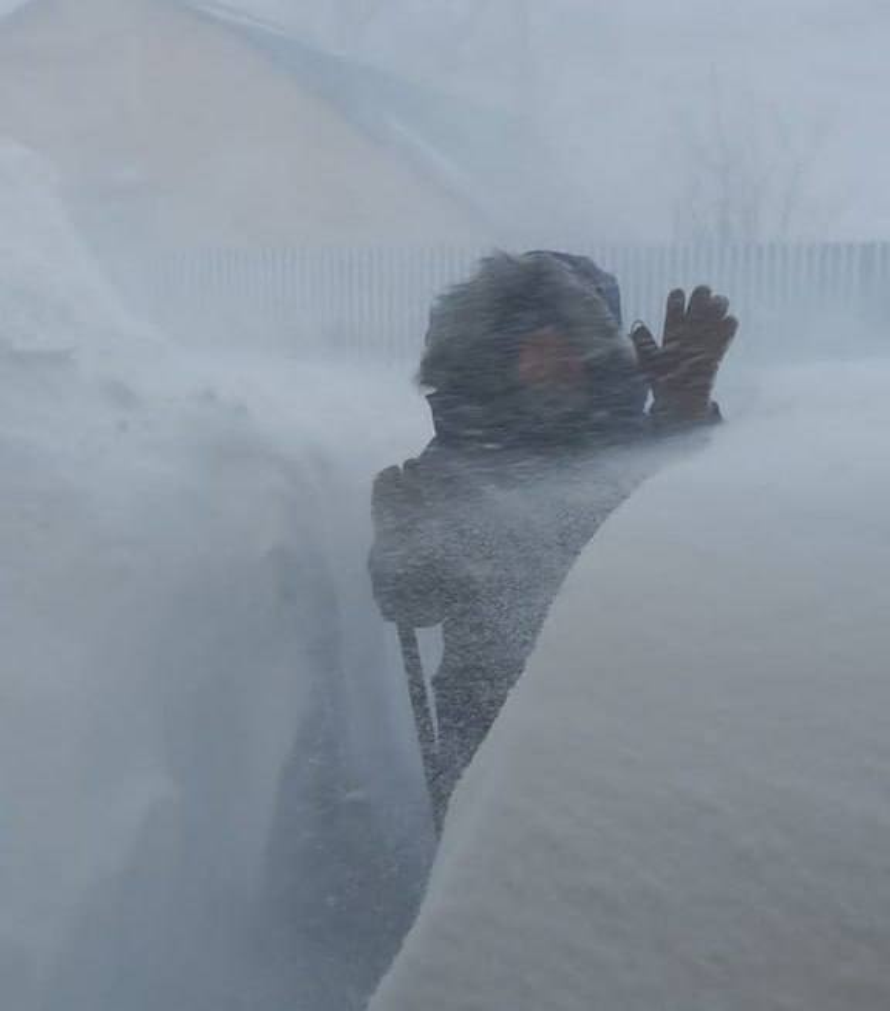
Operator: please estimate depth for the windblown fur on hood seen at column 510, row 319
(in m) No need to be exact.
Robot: Approximately 3.24 meters.
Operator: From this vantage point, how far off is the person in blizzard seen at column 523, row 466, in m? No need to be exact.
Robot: Approximately 3.09 meters.
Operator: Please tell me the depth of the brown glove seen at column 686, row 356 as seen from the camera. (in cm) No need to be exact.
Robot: Approximately 327 centimeters.
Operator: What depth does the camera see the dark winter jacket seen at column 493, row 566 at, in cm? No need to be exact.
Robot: Approximately 286 centimeters.
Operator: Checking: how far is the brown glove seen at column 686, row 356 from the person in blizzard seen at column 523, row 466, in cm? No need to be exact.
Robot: Approximately 38 centimeters.
